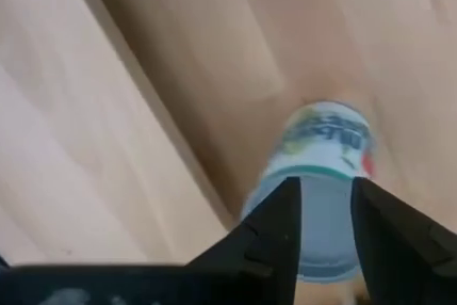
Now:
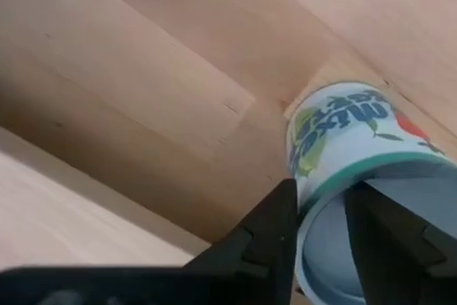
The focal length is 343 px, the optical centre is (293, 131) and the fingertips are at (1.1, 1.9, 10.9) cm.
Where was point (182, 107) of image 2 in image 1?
[233, 66]
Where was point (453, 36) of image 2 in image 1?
[441, 120]
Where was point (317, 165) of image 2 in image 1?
[298, 153]
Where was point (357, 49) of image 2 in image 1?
[372, 88]
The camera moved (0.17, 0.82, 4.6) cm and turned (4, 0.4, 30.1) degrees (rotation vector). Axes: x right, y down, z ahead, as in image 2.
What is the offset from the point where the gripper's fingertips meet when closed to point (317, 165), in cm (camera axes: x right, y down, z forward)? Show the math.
Match in image 1: (298, 153)
Lens distortion: small
Without the rotation = (298, 153) rotated by (-4, -0.4, -30.1) degrees = (312, 171)
Disparity in y = 171 − 165 = 6 px, too small to triangulate
Estimated depth ≈ 10.1 cm
Right of the camera = (x − centre x) × depth / focal length = (317 − 293) × 10.1 / 343 = 0.7 cm
Down from the camera = (y − centre y) × depth / focal length = (165 − 131) × 10.1 / 343 = 1.0 cm
From the fingertips = (right, down, depth) − fingertips = (0.7, 1.0, 10.1) − (1.1, 1.9, 10.9) = (-0.4, -0.9, -0.8) cm
Between the fingers? maybe
